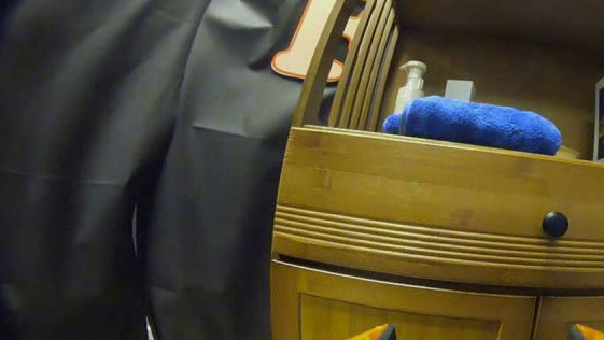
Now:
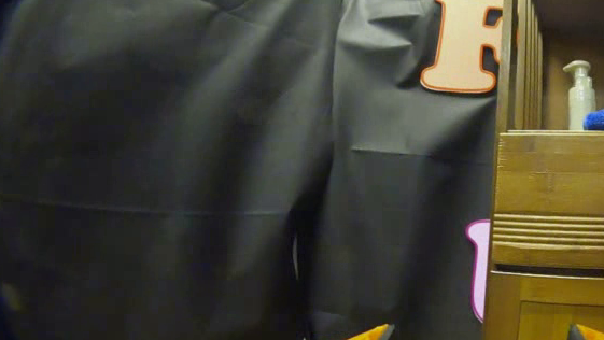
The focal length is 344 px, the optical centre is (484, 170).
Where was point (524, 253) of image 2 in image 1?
[301, 246]
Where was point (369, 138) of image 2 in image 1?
[211, 116]
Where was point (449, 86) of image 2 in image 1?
[297, 72]
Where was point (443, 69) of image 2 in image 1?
[294, 54]
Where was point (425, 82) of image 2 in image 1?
[276, 65]
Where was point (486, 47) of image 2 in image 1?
[342, 37]
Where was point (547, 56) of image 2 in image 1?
[399, 53]
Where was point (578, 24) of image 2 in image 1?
[438, 24]
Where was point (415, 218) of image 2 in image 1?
[240, 203]
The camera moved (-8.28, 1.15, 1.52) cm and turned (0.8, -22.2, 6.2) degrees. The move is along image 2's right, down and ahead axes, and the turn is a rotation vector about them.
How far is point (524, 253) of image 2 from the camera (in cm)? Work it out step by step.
Match in image 1: (301, 246)
Lens distortion: too large to triangulate
Depth ≈ 31.7 cm
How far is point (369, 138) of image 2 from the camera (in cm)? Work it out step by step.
Match in image 1: (211, 116)
Lens distortion: too large to triangulate
Depth ≈ 67.6 cm
